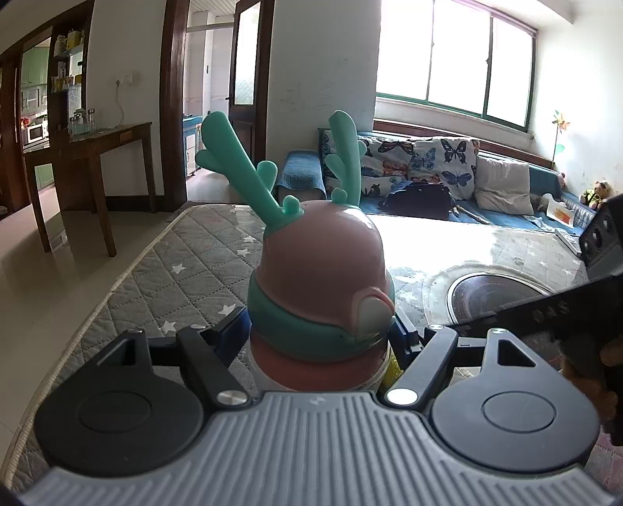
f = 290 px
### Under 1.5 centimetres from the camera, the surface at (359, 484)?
No.

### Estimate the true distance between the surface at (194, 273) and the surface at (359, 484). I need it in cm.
42.3 centimetres.

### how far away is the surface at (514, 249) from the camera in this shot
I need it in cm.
59.0 centimetres.

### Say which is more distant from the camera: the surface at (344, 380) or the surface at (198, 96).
The surface at (198, 96).

